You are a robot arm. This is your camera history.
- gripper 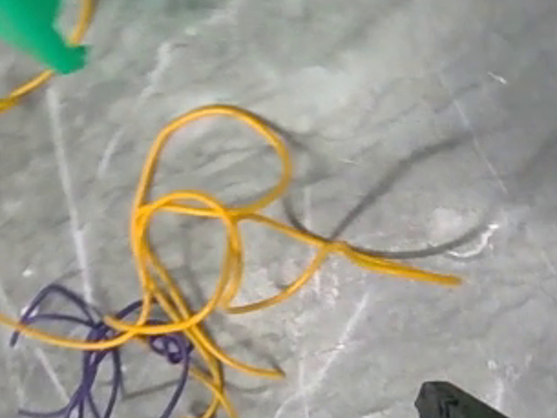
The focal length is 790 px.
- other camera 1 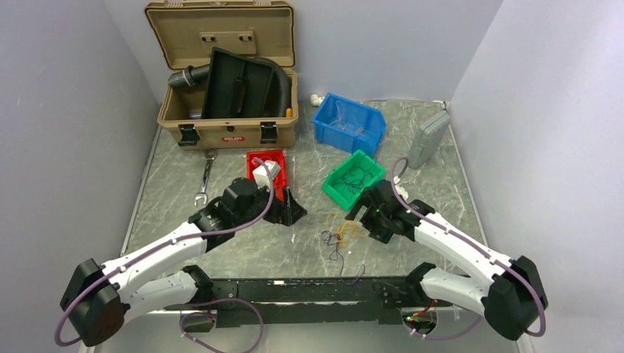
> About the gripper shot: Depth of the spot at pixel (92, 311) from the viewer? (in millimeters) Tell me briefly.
Roughly 248 mm from the viewpoint.
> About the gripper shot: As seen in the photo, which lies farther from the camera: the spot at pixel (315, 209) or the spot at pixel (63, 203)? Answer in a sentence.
The farther one is the spot at pixel (63, 203).
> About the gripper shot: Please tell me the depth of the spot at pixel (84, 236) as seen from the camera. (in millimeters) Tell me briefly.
Looks like 237 mm.
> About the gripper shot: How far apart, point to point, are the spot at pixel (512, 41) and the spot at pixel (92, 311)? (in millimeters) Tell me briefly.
Straight line: 148 mm.
